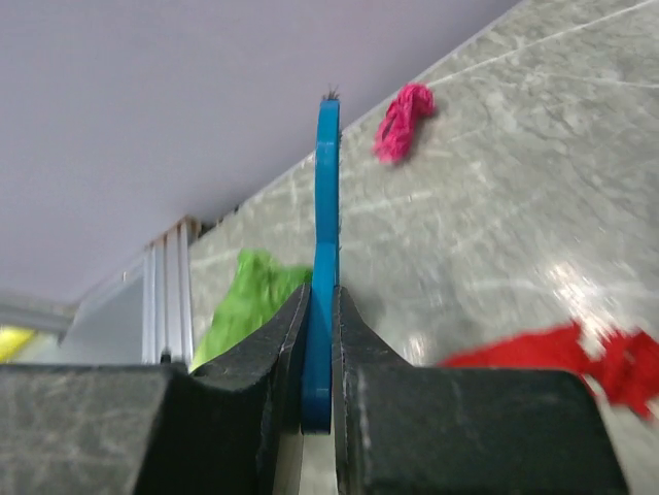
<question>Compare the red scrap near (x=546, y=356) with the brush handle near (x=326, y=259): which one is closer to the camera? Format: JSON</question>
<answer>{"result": "brush handle"}</answer>
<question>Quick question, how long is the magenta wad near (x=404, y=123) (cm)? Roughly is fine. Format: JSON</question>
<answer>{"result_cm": 8}</answer>
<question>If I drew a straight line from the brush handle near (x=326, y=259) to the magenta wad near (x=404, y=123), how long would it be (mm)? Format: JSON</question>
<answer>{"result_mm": 255}</answer>
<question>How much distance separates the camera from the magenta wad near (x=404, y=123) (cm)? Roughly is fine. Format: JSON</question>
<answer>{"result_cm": 37}</answer>
